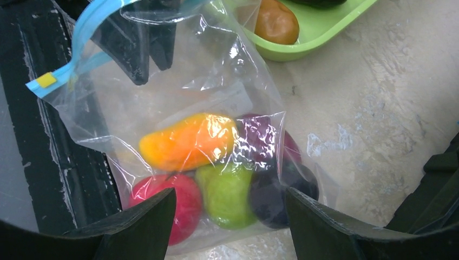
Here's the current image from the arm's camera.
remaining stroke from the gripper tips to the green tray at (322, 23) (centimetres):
24.8
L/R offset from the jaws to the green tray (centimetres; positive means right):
+12.6
